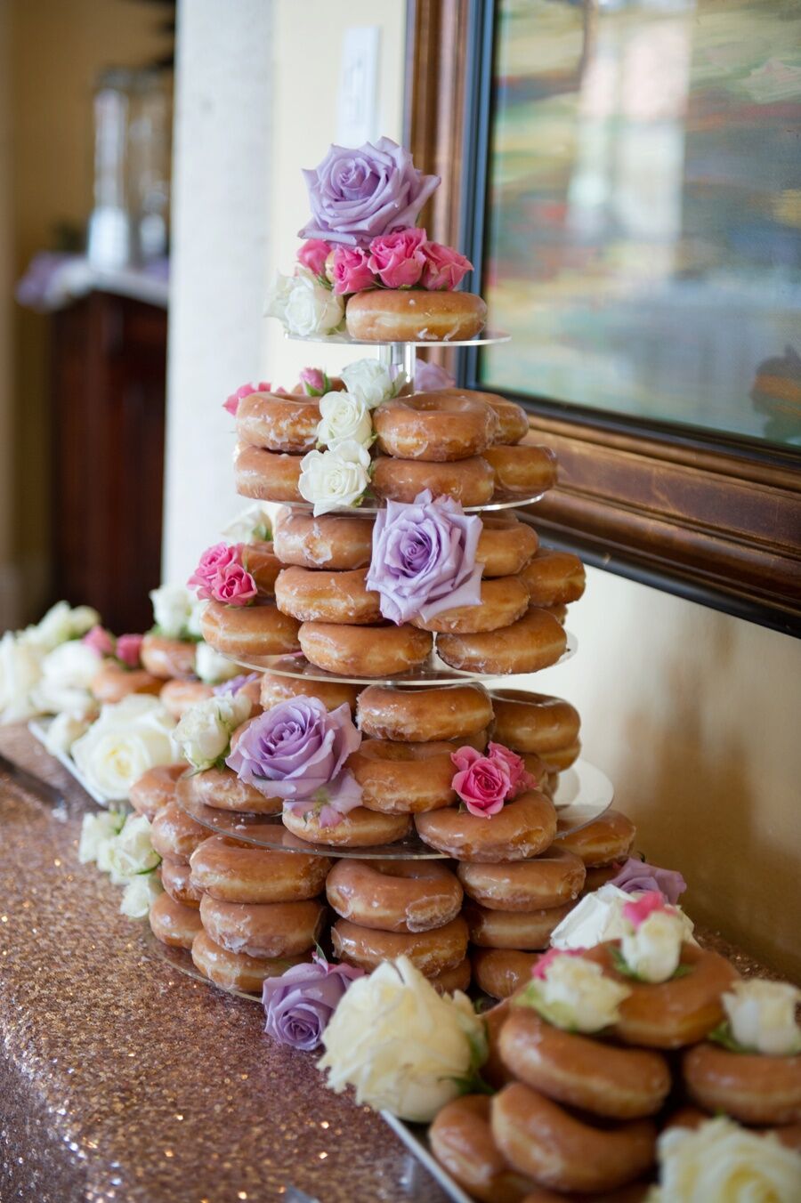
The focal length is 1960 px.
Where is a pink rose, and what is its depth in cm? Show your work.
Pixel: (480, 781)
Endpoints: (463, 747), (497, 812)
Size in the image = √((497 − 463)² + (812 − 747)²) = 73 px
Physical size ≈ 4.5 cm
Distance from the camera = focal length × physical size / size in the image = 1960 × 4.5 / 73 = 120.8 cm
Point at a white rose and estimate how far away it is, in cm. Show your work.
Pixel: (402, 1042)
Endpoints: (328, 1024), (480, 1059)
Size in the image = √((480 − 328)² + (1059 − 1024)²) = 156 px
Physical size ≈ 8.4 cm
Distance from the camera = focal length × physical size / size in the image = 1960 × 8.4 / 156 = 105.5 cm
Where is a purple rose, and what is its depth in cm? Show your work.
Pixel: (365, 192)
Endpoints: (300, 231), (438, 176)
Size in the image = √((438 − 300)² + (231 − 176)²) = 149 px
Physical size ≈ 9.3 cm
Distance from the camera = focal length × physical size / size in the image = 1960 × 9.3 / 149 = 122.3 cm
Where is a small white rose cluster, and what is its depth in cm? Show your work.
Pixel: (123, 857)
Endpoints: (100, 813), (149, 909)
Size in the image = √((149 − 100)² + (909 − 813)²) = 108 px
Physical size ≈ 7.6 cm
Distance from the camera = focal length × physical size / size in the image = 1960 × 7.6 / 108 = 137.9 cm
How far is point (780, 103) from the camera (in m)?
1.295
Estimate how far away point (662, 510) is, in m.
1.419
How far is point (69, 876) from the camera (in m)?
1.425
